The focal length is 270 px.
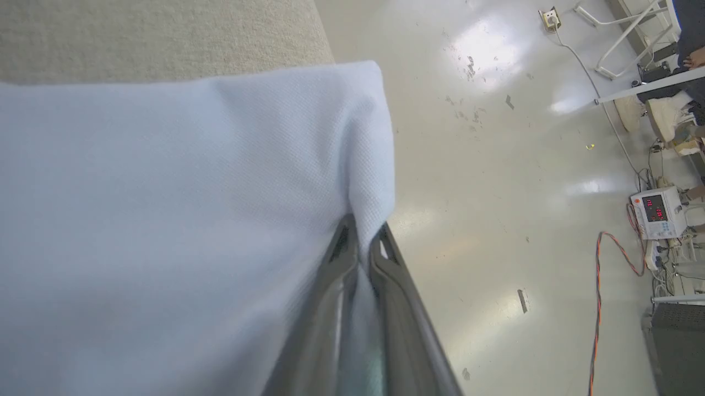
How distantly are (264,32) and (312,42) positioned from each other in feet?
0.12

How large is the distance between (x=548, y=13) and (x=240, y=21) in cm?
176.7

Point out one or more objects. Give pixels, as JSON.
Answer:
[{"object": "orange cable", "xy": [598, 289]}]

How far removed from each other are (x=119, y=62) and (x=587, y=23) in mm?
2356

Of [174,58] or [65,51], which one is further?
[174,58]

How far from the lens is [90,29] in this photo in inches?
4.65

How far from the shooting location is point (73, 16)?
0.12m

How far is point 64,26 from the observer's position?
113 mm

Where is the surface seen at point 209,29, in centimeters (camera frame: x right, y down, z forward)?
(-8.3, -9.7, 15.2)

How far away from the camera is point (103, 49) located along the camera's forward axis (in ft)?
0.39

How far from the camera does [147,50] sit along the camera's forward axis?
0.13 m

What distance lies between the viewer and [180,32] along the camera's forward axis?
0.466 feet

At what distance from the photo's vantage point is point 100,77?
0.385 feet

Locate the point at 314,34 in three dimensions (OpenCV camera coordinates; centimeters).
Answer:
(-2.9, -12.4, 20.3)

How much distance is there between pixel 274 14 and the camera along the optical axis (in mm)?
181

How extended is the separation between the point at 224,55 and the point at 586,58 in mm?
2068
